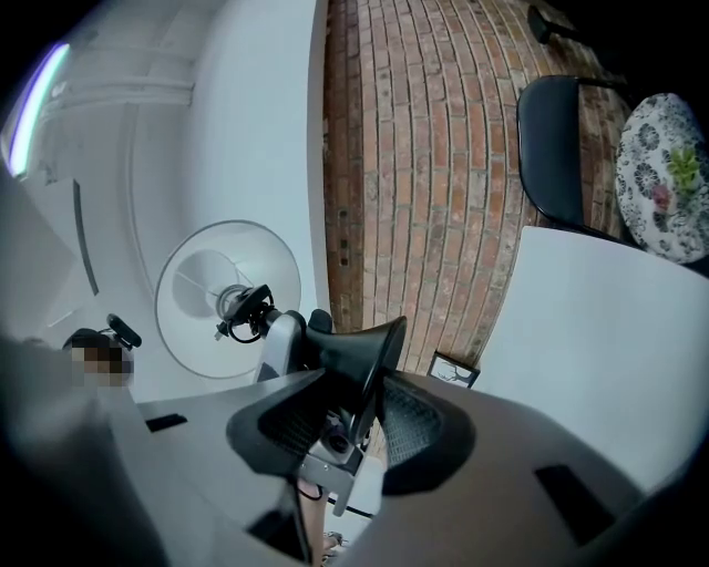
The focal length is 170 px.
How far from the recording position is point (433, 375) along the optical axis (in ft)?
2.184

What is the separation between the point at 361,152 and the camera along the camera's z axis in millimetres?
492

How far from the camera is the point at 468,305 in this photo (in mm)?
518

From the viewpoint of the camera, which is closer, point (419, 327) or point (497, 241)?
point (497, 241)

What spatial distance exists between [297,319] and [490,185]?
600 mm

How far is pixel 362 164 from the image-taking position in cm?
50.9

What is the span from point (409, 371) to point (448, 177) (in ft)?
2.678

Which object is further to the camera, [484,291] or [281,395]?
[484,291]

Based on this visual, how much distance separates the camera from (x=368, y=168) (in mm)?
507

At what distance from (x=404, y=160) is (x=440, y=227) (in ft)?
0.808

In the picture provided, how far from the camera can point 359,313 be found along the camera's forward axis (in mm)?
749

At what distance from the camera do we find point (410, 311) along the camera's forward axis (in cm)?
63.2

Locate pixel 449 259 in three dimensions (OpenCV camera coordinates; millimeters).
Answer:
(318, -84, 502)

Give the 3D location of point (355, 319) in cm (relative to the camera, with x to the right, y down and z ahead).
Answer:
(1.2, 16.0, 77.2)

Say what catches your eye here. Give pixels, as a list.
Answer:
- shade (228,299)

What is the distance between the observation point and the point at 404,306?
0.635 meters

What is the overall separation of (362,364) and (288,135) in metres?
0.693

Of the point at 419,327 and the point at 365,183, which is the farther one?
the point at 419,327
